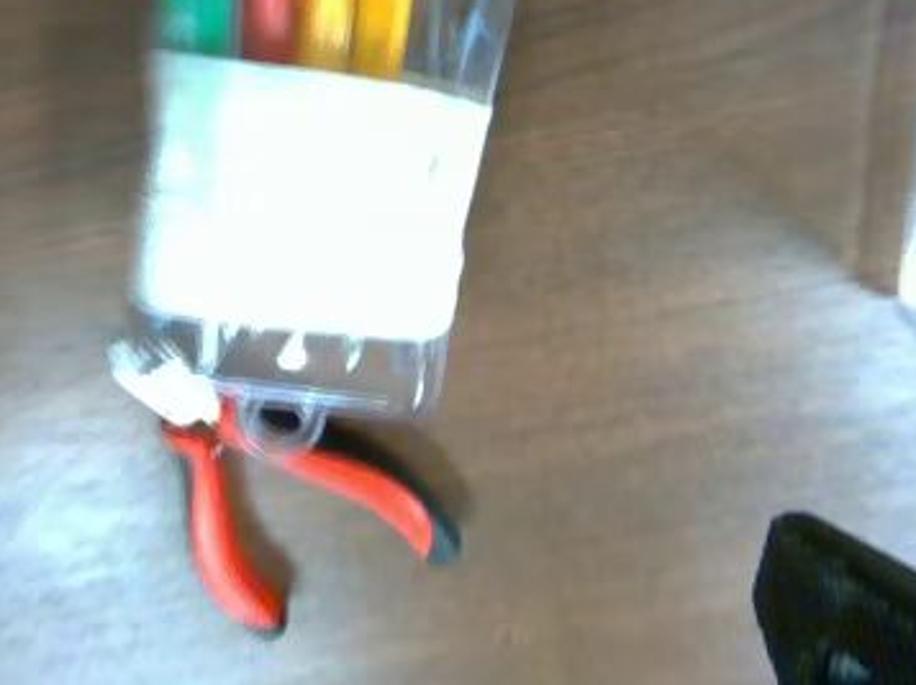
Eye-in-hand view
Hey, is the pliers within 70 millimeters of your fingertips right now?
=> No.
